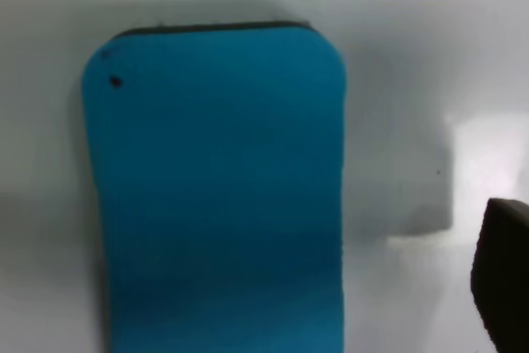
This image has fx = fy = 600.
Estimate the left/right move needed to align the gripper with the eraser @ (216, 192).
Left 0.3 cm.
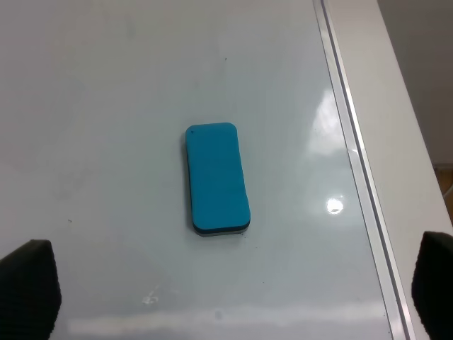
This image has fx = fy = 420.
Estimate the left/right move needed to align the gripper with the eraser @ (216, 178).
Left 1.2 cm.
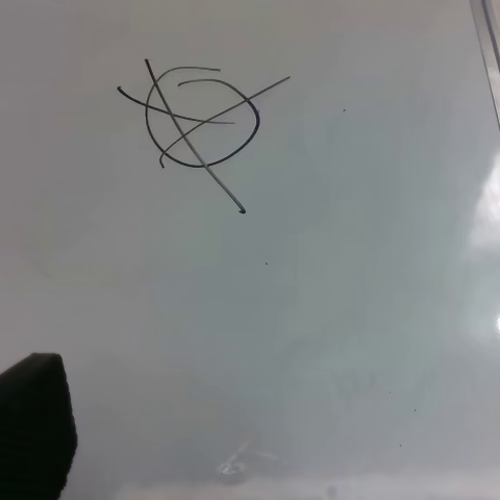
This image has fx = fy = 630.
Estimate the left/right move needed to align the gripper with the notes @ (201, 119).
Left 9.4 cm.
